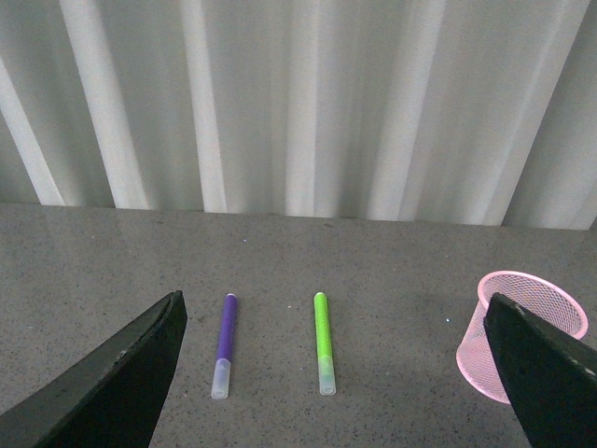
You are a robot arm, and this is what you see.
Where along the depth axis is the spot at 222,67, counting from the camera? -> Approx. 51.9 centimetres.
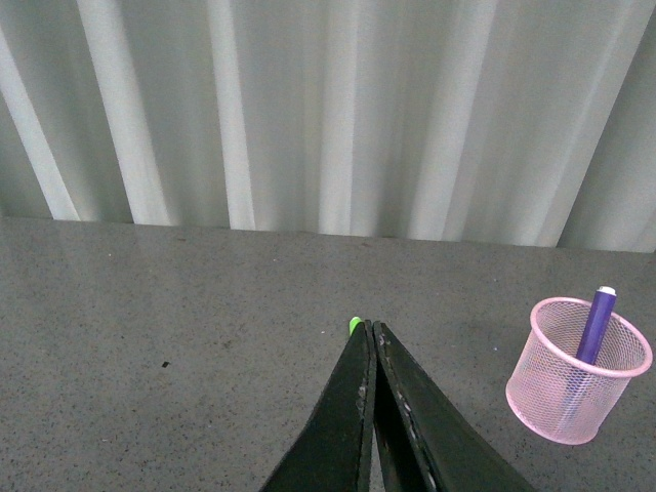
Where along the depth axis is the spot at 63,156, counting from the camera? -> Approx. 59.9 centimetres.
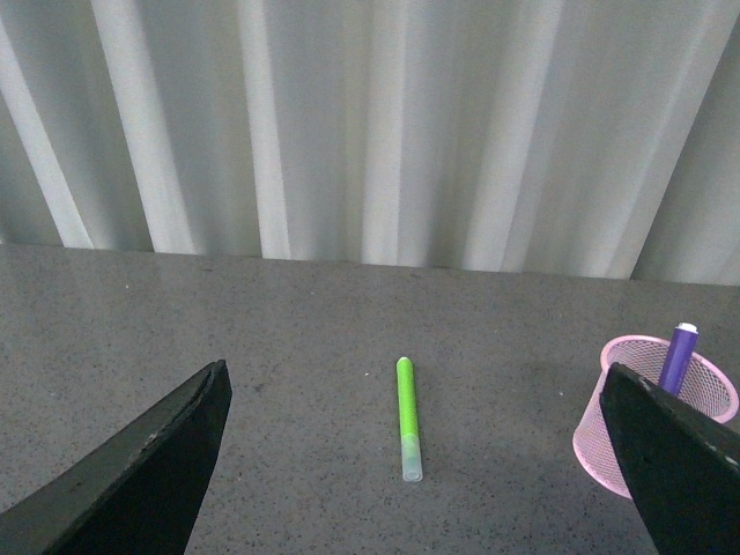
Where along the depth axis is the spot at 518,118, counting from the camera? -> Approx. 53.3 centimetres.
